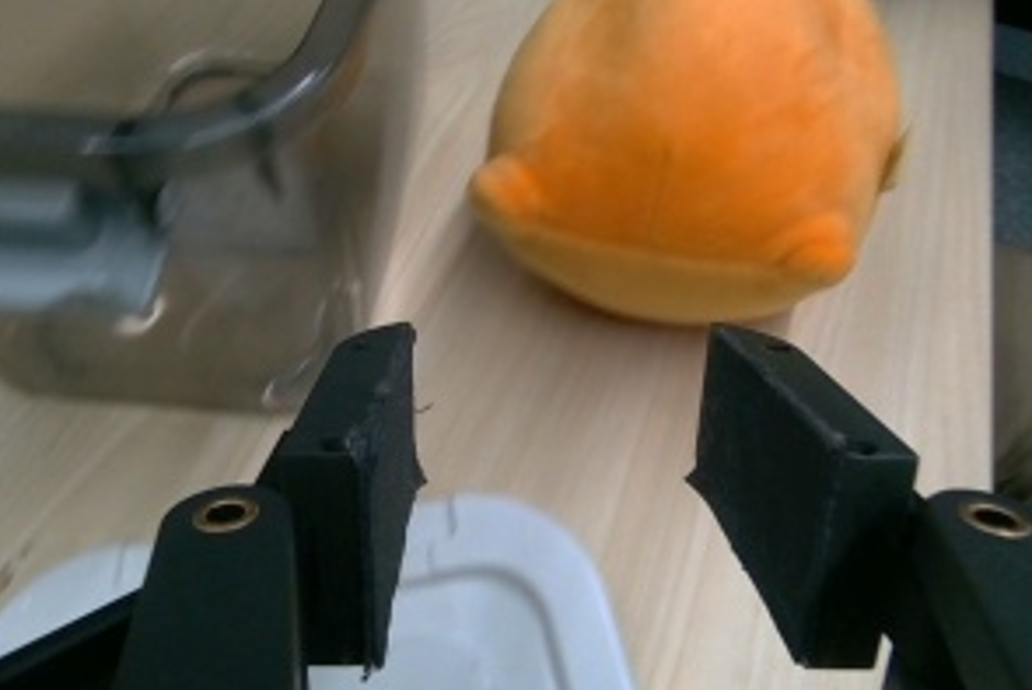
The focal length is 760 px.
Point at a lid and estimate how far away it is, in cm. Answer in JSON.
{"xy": [22, 40], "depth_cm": 38.0}
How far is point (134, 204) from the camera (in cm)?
14.6
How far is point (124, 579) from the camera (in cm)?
20.3
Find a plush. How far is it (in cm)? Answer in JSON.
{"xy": [687, 173], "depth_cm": 19.9}
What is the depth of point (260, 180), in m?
0.15
